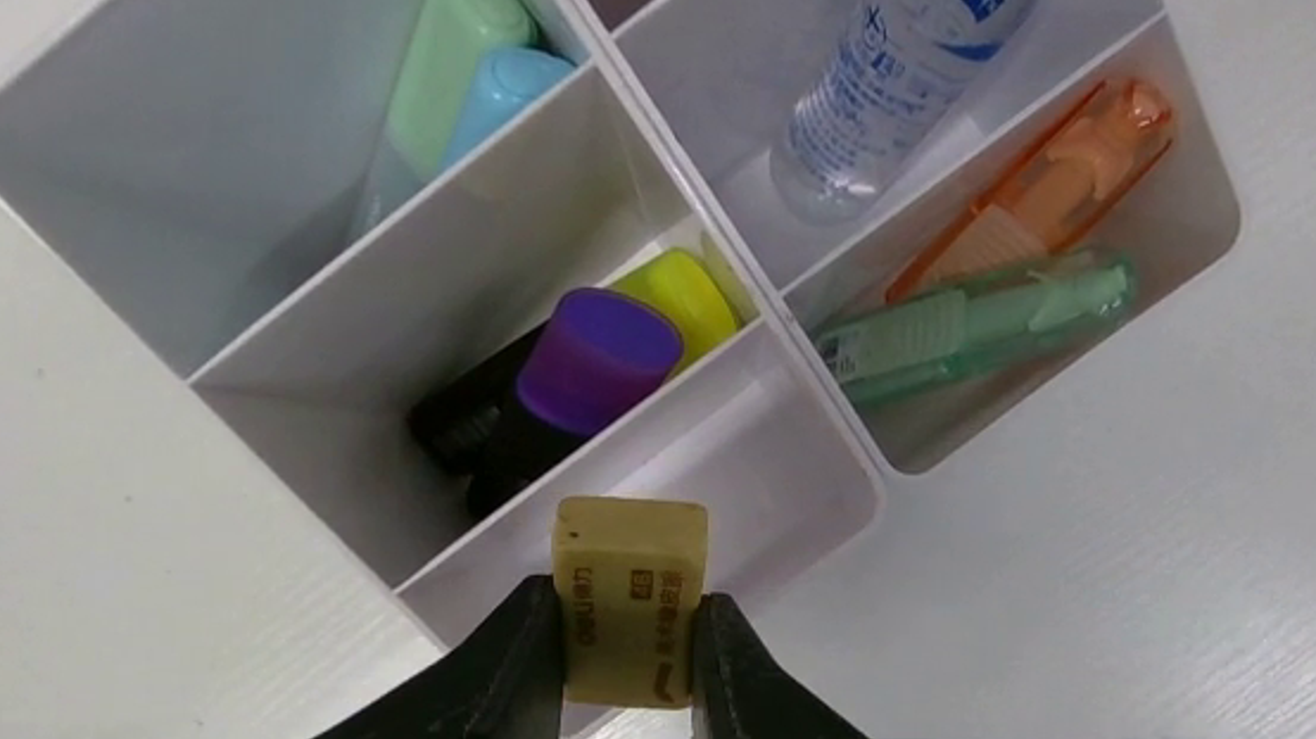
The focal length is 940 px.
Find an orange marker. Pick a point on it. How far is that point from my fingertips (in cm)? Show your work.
Where the fingertips would meet: pixel (627, 607), depth ~ 14.9 cm
Orange marker: pixel (1046, 174), depth ~ 20.7 cm
Ahead = object depth - fingertip depth = 20.7 - 14.9 = 5.8 cm
Right of the fingertips ~ 9.1 cm
Down from the fingertips ~ -9.0 cm
Straight-line distance = sqrt(ahead**2 + right**2 + down**2) = sqrt(5.8**2 + 9.1**2 + (-9.0)**2) = 14.1 cm
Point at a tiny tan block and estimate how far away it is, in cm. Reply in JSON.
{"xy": [630, 578], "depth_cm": 13.5}
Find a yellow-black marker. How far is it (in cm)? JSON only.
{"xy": [678, 291], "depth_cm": 19.2}
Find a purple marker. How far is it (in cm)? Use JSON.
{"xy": [599, 359], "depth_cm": 17.7}
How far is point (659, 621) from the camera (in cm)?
14.0
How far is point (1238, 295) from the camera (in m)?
0.260
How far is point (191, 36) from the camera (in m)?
0.159
